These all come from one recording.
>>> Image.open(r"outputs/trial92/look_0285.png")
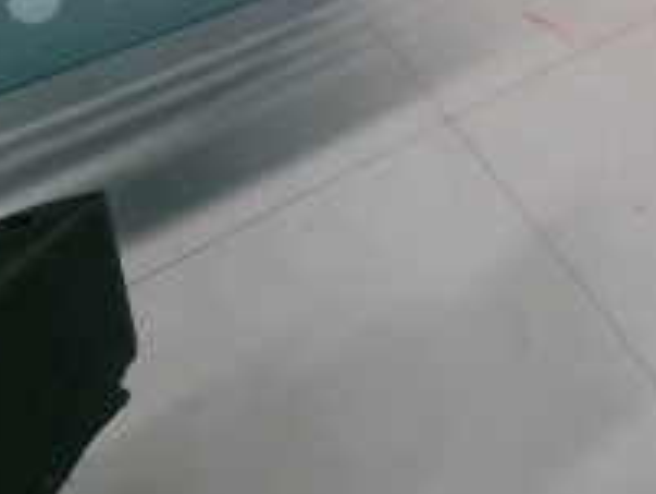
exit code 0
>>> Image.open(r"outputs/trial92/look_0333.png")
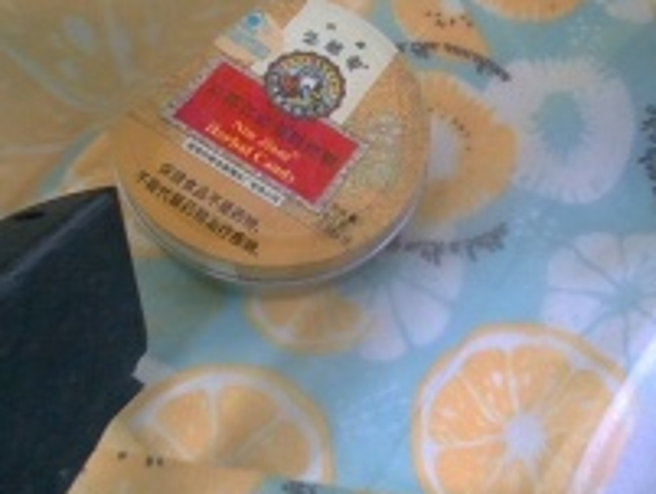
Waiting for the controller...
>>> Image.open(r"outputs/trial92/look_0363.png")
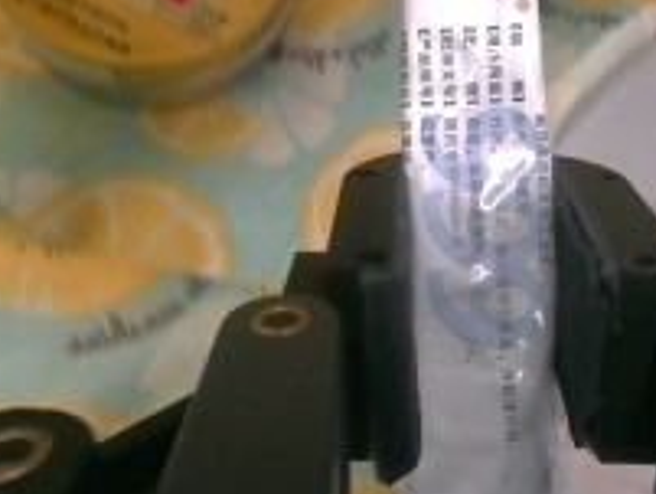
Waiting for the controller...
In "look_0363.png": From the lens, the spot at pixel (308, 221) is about 6.8 inches away.
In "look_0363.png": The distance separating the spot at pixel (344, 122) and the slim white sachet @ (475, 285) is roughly 4.0 inches.
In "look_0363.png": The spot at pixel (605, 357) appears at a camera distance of 3.0 inches.
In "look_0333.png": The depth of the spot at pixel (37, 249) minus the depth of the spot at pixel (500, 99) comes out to -4.5 inches.
